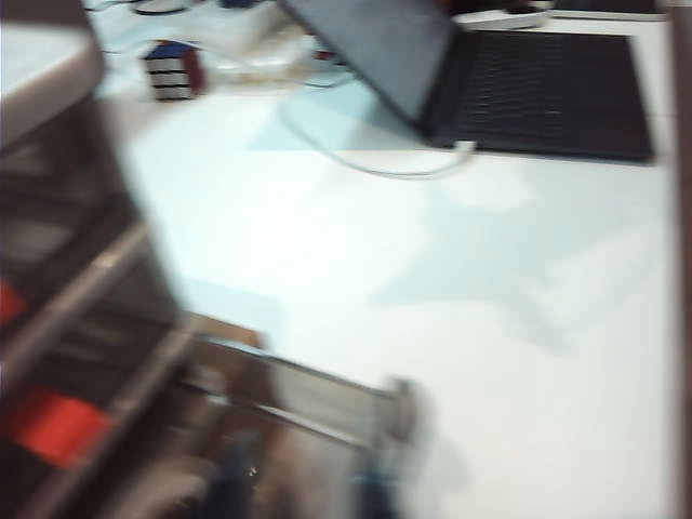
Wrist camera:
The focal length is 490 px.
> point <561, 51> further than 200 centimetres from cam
no
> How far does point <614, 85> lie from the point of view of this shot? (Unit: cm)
Its depth is about 55.1 centimetres.
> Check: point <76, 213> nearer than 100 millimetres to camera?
no
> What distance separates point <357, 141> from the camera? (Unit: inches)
Estimated at 21.2 inches.
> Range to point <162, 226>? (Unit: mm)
Roughly 457 millimetres from the viewpoint.
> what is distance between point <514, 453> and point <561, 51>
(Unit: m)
0.538 metres
